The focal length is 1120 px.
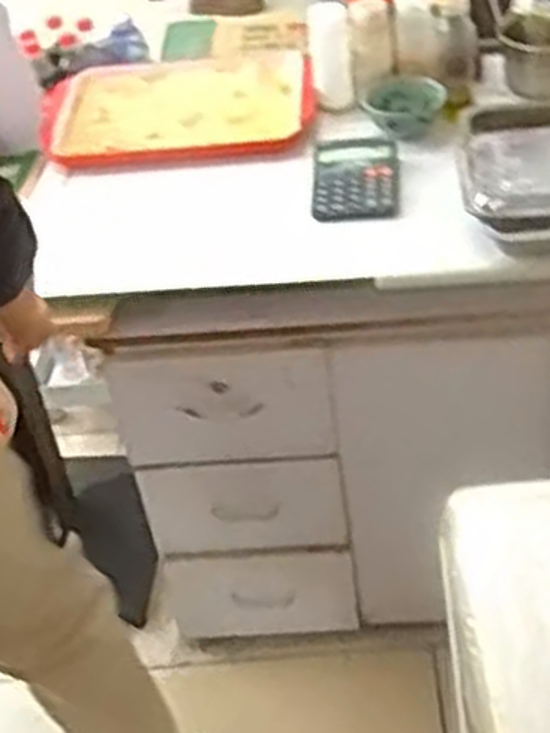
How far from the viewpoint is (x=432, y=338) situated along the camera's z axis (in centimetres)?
151.6

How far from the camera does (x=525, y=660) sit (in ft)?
2.767

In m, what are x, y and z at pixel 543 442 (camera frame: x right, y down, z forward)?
(0.374, 0.106, 1.540)

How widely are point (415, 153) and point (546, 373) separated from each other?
15.14 inches

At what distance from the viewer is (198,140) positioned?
175.8 centimetres

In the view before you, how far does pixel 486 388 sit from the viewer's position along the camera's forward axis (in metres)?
1.536

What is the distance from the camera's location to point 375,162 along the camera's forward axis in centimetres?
161.5

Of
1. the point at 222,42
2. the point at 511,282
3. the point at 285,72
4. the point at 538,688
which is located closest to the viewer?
the point at 538,688

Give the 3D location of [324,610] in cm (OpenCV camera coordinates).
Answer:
(8.0, 38.8, 179.6)

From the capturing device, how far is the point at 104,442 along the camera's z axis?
2424 millimetres

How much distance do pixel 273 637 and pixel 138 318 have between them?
2.254 feet

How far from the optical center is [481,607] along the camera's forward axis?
2.901 feet

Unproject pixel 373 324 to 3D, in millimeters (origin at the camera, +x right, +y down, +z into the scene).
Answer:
(135, -58, 1516)

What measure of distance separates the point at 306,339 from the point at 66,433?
101.2 centimetres

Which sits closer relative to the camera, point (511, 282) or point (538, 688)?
point (538, 688)

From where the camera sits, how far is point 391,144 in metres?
1.653

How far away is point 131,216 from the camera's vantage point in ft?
5.340

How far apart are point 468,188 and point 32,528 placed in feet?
2.316

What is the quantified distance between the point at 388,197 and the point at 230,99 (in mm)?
442

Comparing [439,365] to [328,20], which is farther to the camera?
[328,20]

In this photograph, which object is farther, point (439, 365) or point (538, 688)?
point (439, 365)

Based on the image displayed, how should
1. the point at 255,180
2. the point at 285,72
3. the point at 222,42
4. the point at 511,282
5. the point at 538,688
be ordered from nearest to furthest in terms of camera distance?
the point at 538,688 → the point at 511,282 → the point at 255,180 → the point at 285,72 → the point at 222,42

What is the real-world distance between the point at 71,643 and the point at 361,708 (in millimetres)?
661
